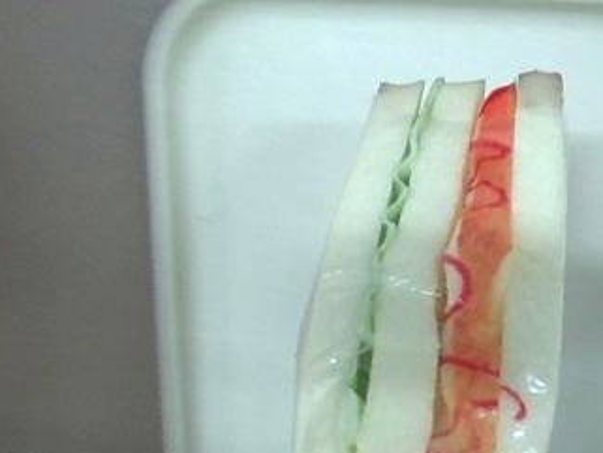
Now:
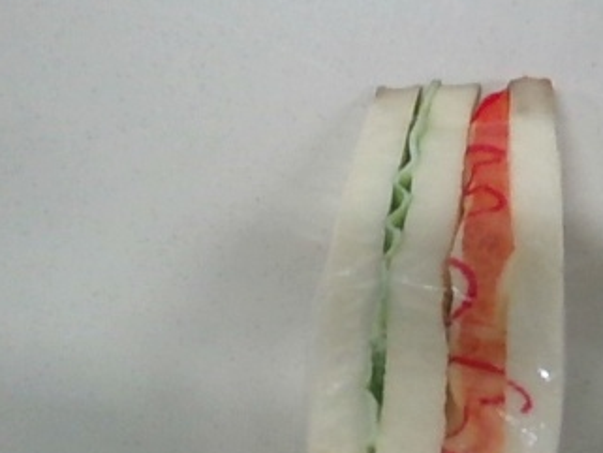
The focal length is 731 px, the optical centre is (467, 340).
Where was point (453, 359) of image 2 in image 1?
moved
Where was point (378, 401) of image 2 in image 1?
moved
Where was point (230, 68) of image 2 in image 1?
hidden
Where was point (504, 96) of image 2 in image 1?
moved
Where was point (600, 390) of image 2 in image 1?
out of view
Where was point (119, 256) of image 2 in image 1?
hidden
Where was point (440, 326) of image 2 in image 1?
moved
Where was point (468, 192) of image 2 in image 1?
moved
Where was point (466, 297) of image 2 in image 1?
moved
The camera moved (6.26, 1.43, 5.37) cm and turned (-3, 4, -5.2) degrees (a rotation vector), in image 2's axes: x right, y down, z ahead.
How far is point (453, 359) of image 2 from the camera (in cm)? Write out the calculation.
Match in image 1: it moved, so can't triangulate
Depth ≈ 13.4 cm
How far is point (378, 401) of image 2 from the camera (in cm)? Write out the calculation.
Match in image 1: it moved, so can't triangulate
Depth ≈ 13.2 cm
